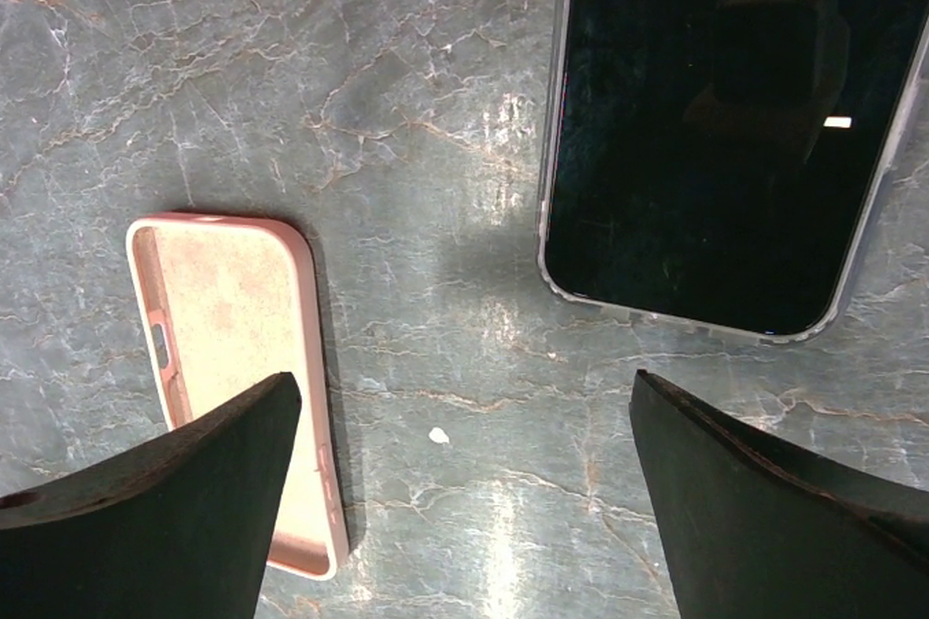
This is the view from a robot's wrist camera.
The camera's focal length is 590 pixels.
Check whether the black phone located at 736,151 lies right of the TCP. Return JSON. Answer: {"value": true}
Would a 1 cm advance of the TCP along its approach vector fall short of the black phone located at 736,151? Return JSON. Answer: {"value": true}
